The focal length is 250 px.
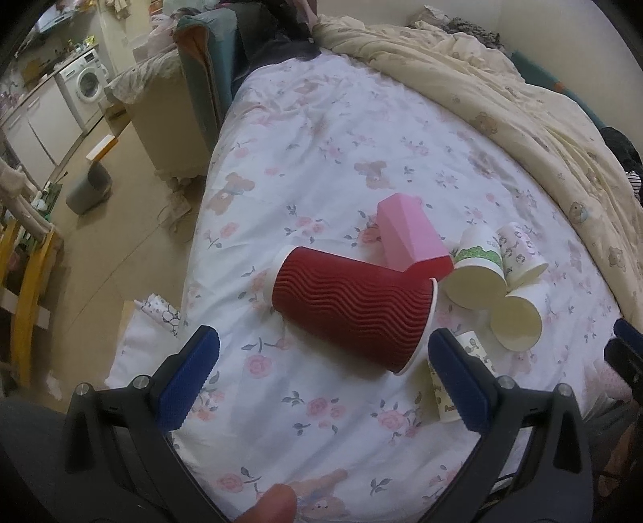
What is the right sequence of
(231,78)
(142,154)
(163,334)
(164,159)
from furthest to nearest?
1. (142,154)
2. (164,159)
3. (163,334)
4. (231,78)

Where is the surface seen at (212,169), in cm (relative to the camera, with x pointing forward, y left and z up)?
(32.3, 16.3, 13.0)

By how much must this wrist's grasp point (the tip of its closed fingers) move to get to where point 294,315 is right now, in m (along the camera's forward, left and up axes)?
(0.066, 0.023, -0.012)

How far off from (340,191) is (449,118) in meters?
0.39

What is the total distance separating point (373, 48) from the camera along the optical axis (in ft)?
1.73

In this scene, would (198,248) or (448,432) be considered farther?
(198,248)

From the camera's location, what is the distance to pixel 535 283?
21.5 cm

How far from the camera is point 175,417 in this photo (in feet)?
0.21

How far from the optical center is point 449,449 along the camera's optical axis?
165mm

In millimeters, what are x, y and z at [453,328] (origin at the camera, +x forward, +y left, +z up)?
(240, -145, -78)

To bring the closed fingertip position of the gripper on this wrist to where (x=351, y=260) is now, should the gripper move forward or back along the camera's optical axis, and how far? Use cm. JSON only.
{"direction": "forward", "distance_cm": 6.6}

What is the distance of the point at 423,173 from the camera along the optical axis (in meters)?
0.35

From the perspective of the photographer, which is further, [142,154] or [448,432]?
[142,154]

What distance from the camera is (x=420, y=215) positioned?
0.24 meters

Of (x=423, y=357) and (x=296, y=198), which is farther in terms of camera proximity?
(x=296, y=198)

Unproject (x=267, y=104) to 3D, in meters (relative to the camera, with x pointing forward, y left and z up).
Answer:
(0.391, 0.103, 0.286)

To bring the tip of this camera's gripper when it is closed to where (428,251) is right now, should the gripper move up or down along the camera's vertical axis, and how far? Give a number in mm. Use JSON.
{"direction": "up", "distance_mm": 41}

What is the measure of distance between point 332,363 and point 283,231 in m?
0.15

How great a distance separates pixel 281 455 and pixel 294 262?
0.538 feet

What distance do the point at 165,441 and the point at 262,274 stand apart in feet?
0.64

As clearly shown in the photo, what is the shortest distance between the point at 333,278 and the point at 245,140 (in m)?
0.27

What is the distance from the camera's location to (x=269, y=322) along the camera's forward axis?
218mm

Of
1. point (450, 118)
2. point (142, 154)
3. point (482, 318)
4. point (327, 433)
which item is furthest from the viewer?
point (142, 154)

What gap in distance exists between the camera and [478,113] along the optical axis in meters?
0.41

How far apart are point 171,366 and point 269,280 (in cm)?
12.4

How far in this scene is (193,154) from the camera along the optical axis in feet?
2.40

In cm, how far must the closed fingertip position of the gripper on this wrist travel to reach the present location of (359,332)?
5.3
